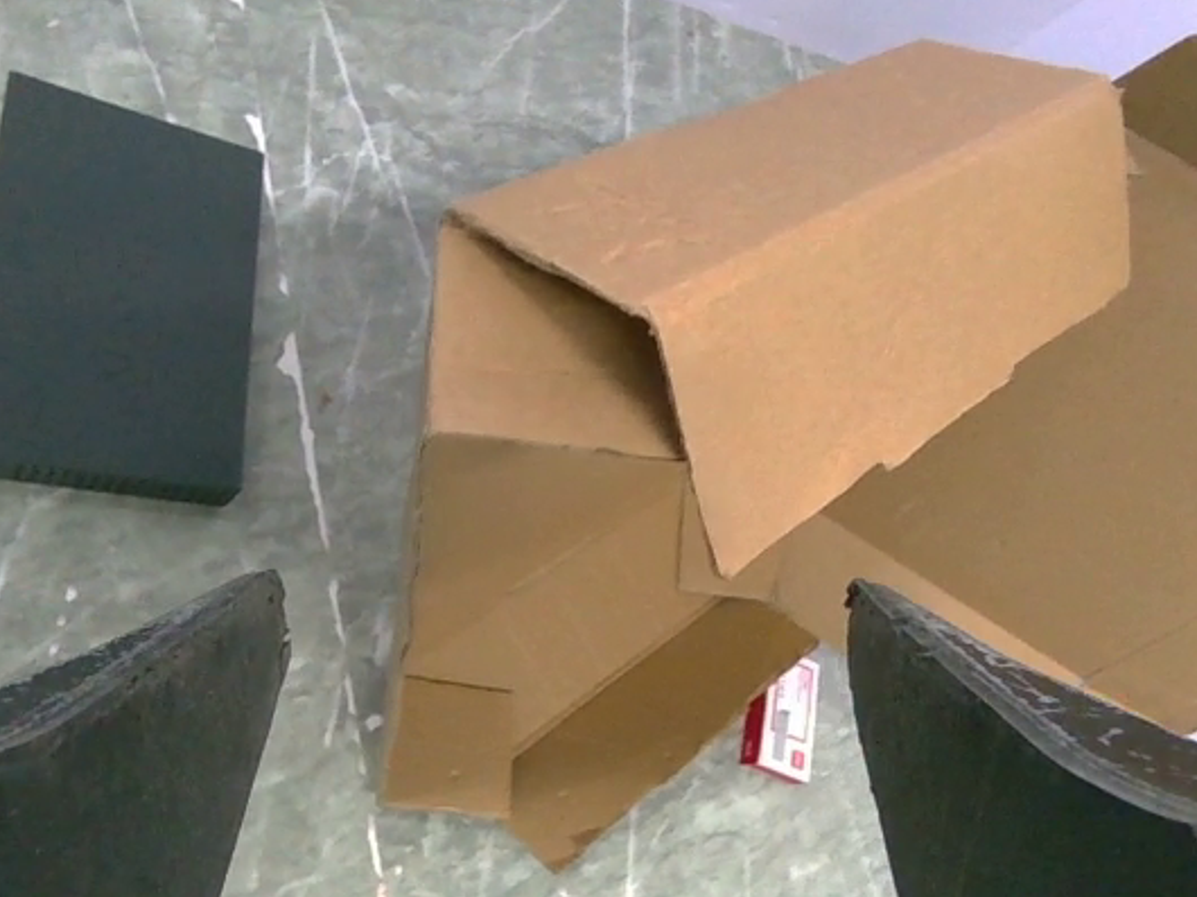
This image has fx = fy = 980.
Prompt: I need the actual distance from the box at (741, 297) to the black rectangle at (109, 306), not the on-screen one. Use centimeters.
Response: 28.0 cm

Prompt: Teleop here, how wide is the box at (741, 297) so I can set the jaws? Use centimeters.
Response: 10.6 cm

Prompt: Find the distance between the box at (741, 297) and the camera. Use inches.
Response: 7.8 in

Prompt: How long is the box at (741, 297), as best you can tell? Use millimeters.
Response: 319 mm

